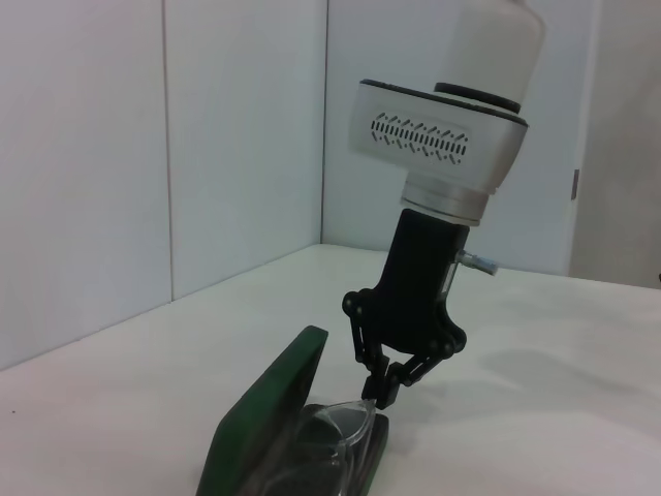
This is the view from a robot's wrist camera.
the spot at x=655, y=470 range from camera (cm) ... 43
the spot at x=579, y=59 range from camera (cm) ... 84
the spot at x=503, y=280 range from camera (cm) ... 88
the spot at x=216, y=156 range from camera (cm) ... 76
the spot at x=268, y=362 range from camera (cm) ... 59
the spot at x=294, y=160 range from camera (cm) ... 93
